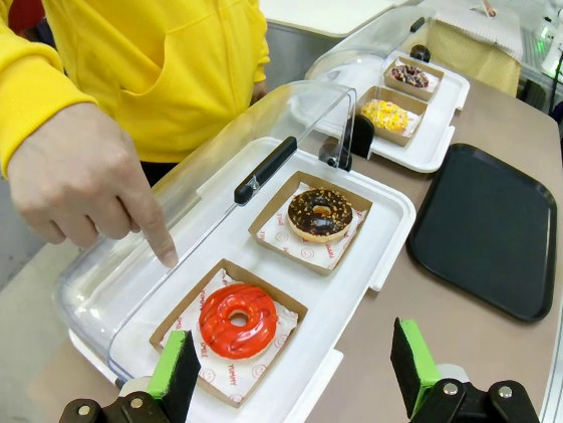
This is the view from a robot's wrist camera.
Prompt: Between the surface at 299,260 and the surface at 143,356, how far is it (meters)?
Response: Somewhere around 0.235 m.

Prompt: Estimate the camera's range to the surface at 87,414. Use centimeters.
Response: I'd estimate 8.0 cm.

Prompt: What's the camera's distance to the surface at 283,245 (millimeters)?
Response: I'd estimate 507 mm.

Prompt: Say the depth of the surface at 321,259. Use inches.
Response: I'd estimate 19.4 in.

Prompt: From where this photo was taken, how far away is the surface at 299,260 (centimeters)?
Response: 47.8 cm.

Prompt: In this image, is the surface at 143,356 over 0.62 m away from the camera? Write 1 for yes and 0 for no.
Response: 0

